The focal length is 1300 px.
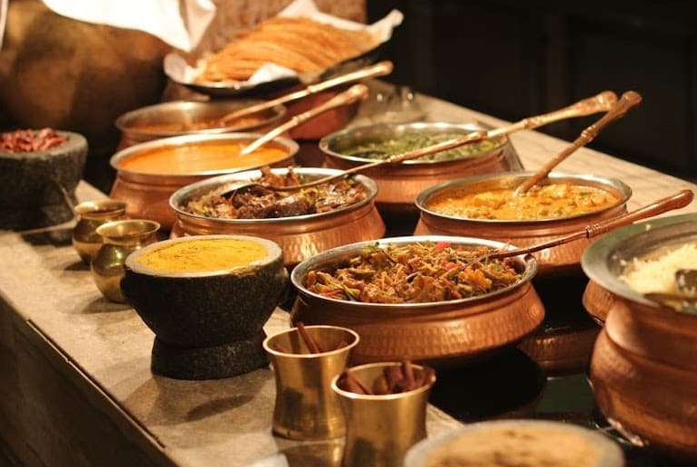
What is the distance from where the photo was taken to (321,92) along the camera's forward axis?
154 inches

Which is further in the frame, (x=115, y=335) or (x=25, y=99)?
(x=25, y=99)

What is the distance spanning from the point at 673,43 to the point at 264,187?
3535 millimetres

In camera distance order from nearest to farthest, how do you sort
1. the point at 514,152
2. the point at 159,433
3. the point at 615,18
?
the point at 159,433 → the point at 514,152 → the point at 615,18

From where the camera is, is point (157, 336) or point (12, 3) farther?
point (12, 3)

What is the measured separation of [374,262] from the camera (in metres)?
2.35

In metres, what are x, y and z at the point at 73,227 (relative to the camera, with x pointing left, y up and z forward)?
(0.73, 0.02, 3.44)

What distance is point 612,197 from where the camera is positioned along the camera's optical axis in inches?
105

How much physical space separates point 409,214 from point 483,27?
4.48 meters

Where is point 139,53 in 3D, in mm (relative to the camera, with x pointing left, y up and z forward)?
(663, 571, 4127)

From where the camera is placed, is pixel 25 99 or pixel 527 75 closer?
pixel 25 99

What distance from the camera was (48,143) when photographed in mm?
3465

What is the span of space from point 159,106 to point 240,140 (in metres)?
0.47

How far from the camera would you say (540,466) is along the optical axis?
57.8 inches

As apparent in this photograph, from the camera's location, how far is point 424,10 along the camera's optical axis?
7.70m

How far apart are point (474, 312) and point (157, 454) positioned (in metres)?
0.56

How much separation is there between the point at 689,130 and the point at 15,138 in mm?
3449

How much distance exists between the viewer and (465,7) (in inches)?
294

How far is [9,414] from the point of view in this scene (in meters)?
3.15

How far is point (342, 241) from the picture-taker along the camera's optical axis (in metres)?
2.66

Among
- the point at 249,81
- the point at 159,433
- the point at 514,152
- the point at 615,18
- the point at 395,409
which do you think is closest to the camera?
the point at 395,409

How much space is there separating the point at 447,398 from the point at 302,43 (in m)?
2.09

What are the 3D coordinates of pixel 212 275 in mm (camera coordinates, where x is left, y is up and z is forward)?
(230, -71, 2193)
